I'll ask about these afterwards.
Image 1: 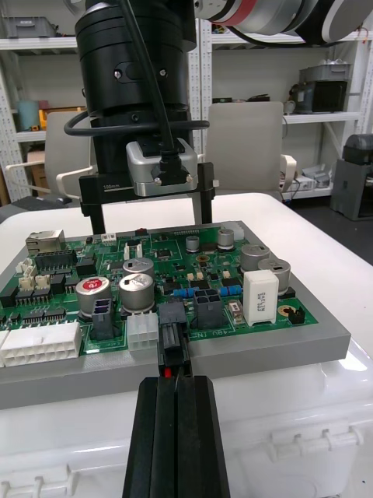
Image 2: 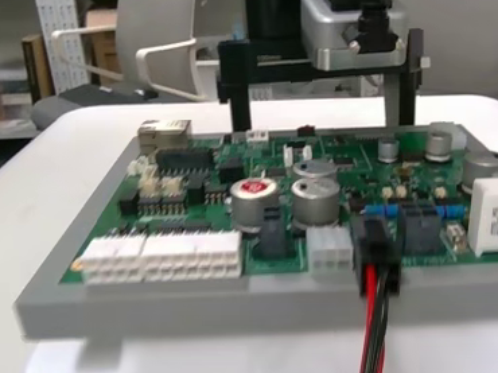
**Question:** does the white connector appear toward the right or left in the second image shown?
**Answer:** Right

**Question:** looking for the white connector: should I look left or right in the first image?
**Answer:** Left

